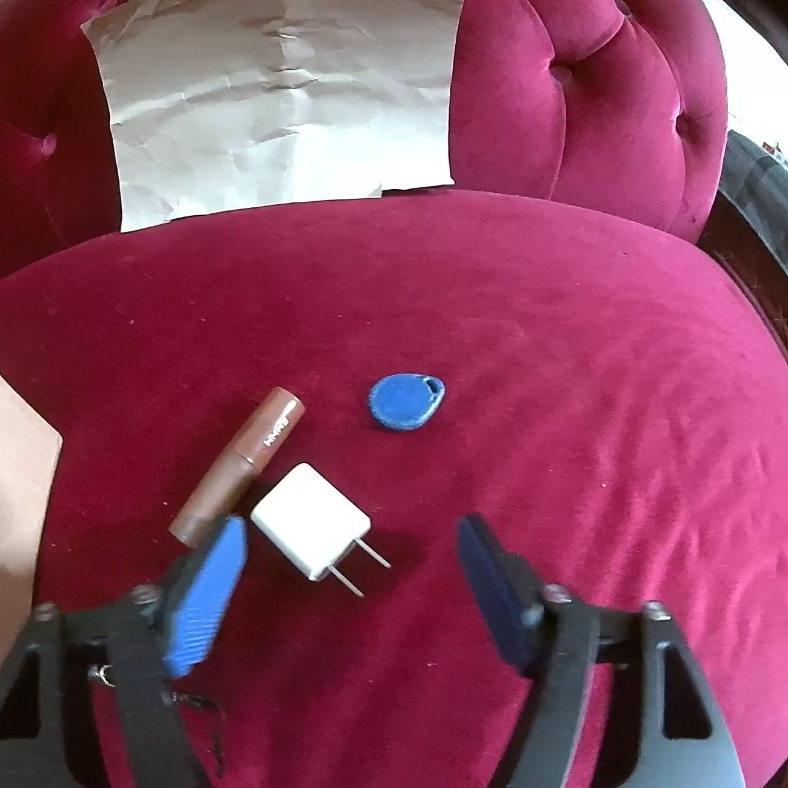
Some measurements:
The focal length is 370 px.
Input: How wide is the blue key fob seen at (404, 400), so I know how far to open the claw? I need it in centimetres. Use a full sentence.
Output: The true width of the blue key fob seen at (404, 400) is 3.1 centimetres.
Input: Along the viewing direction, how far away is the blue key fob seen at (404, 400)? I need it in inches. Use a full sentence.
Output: Measured from the camera, the blue key fob seen at (404, 400) is 6.2 inches away.
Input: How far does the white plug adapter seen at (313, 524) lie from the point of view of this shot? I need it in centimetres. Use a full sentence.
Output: Relative to the camera, the white plug adapter seen at (313, 524) sits at a depth of 11.5 centimetres.
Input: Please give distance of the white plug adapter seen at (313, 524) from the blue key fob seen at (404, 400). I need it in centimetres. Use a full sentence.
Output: Taking depth into account, the white plug adapter seen at (313, 524) and the blue key fob seen at (404, 400) are 6.9 centimetres apart.
